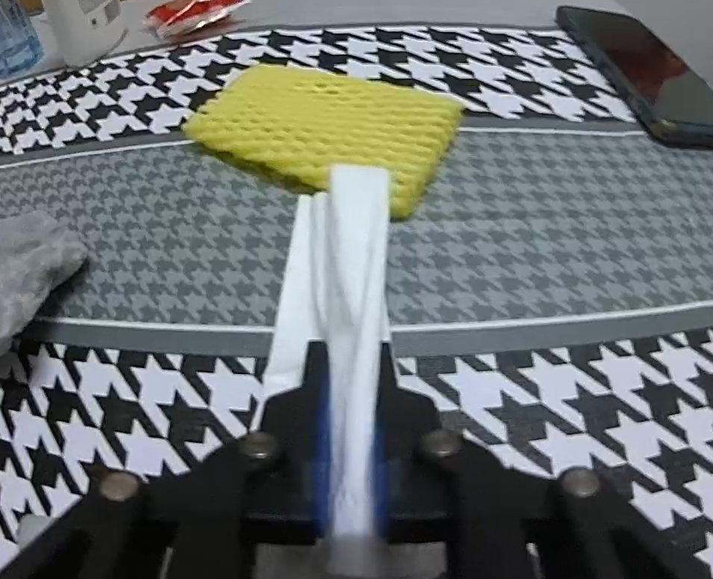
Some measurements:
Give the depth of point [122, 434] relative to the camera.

about 12.4 cm

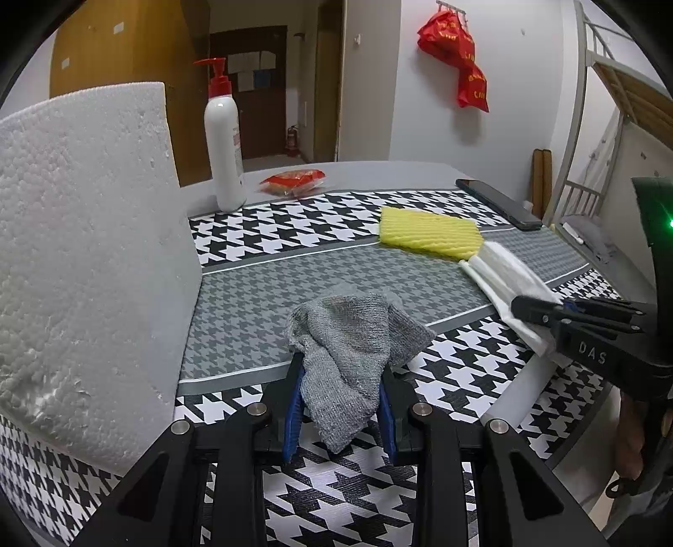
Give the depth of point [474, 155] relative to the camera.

about 130.3 cm

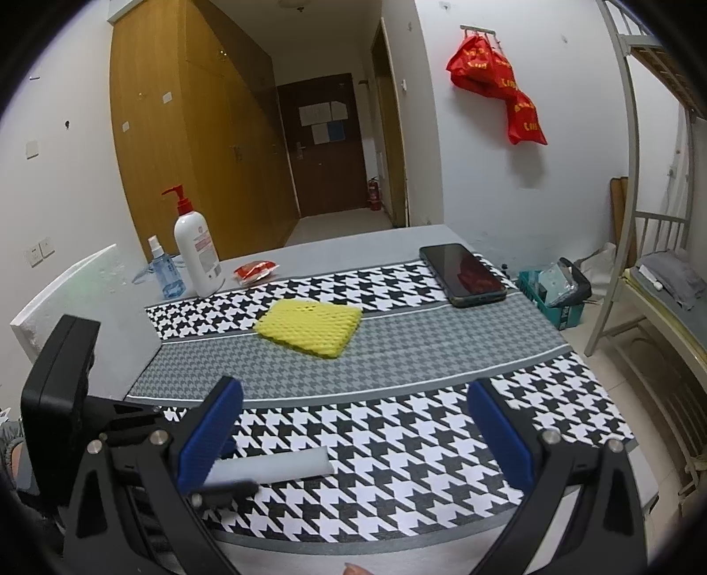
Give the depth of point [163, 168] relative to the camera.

about 112.0 cm

